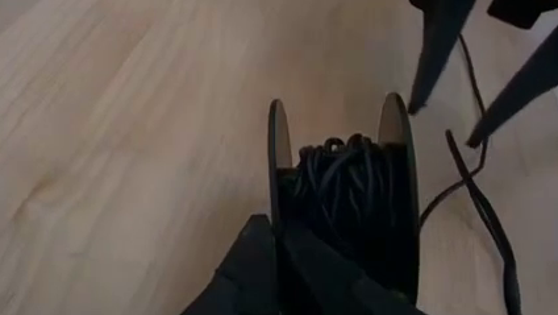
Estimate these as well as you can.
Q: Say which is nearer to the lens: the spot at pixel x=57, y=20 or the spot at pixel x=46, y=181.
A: the spot at pixel x=46, y=181
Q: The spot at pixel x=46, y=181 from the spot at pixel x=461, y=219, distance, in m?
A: 0.183 m
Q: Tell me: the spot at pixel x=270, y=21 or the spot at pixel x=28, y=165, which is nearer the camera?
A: the spot at pixel x=28, y=165
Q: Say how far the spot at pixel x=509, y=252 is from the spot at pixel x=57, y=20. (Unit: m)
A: 0.232 m
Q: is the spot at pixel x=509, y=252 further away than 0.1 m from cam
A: yes
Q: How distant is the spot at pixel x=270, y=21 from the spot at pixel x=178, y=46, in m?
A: 0.061 m
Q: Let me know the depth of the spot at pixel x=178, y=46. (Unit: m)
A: 0.190 m
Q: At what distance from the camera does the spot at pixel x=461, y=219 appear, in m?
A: 0.212 m
